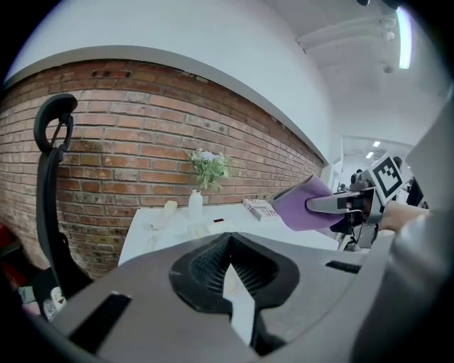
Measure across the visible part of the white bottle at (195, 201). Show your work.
True size ≈ 12.5 cm
Opposite edges: (195, 190), (195, 218)
Size in the image = 218 - 190 = 28 px
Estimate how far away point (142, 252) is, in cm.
21.7
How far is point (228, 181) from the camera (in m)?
0.669
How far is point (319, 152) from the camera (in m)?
1.236
